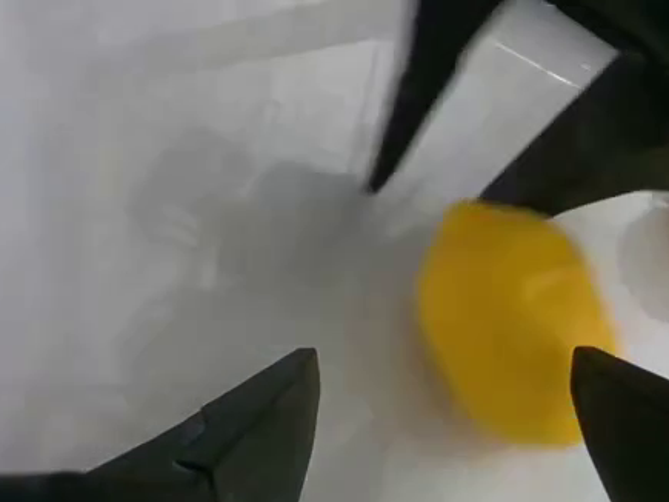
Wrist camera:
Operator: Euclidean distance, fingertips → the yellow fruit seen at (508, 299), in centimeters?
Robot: 2.2 centimeters
